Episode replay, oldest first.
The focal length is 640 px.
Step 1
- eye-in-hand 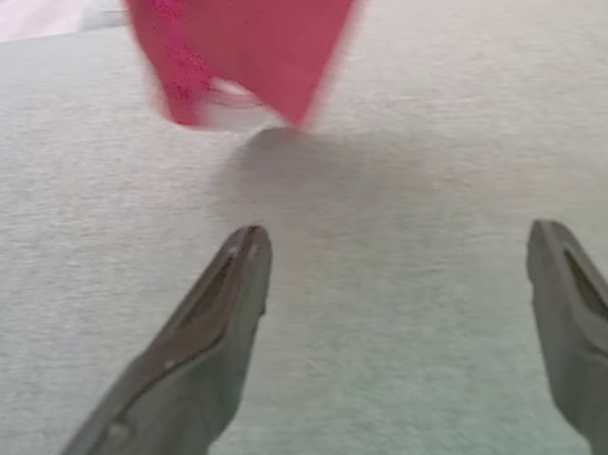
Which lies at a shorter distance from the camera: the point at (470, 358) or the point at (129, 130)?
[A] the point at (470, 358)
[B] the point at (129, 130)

A

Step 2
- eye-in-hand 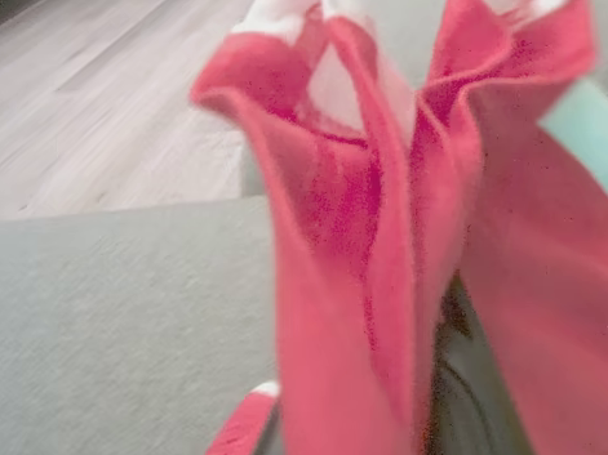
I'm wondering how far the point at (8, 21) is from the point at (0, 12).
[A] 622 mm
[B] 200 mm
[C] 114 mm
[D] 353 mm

B

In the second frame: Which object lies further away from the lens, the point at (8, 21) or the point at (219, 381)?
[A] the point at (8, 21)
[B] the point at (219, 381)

A

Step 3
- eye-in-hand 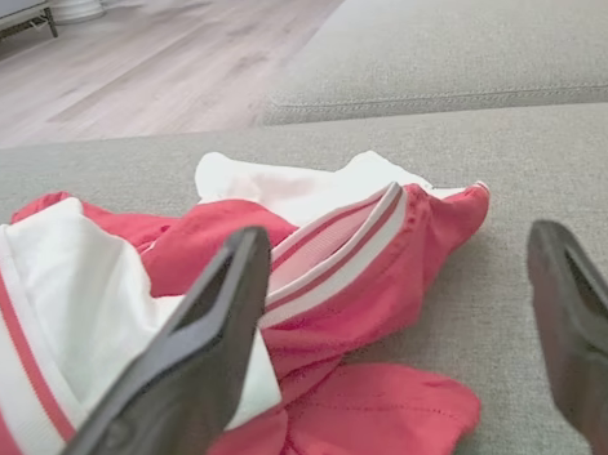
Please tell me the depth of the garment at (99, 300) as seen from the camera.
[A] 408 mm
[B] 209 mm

B

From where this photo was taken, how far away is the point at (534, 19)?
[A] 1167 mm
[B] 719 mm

B

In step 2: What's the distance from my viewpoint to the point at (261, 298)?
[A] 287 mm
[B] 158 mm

A

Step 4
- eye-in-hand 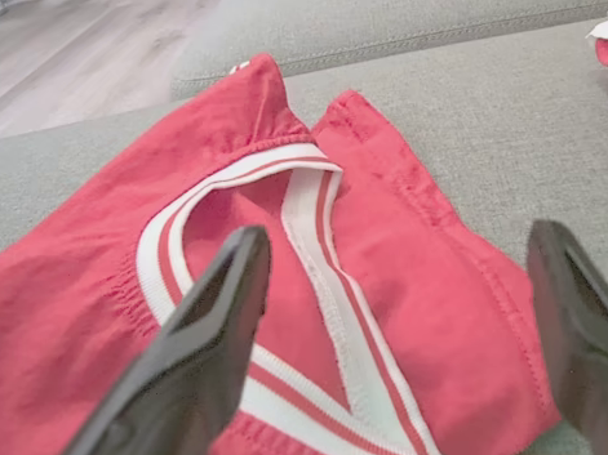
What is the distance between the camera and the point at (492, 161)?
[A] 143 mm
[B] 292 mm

B

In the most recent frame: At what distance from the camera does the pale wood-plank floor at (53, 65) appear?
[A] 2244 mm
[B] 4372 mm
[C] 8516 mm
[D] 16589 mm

A

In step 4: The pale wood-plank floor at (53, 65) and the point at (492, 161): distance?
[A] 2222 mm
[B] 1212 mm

A

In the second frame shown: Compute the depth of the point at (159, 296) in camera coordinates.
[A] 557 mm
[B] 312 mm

B

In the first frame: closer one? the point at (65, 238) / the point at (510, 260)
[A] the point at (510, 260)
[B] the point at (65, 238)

A

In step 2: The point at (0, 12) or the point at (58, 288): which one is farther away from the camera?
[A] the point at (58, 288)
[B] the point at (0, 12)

B

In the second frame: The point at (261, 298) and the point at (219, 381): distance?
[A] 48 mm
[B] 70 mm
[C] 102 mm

A

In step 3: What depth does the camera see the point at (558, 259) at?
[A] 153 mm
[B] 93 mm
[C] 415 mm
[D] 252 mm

B

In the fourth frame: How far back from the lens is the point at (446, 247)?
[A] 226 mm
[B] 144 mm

A

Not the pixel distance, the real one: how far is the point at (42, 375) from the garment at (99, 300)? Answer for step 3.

27 mm

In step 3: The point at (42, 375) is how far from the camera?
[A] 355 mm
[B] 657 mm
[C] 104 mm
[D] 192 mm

D

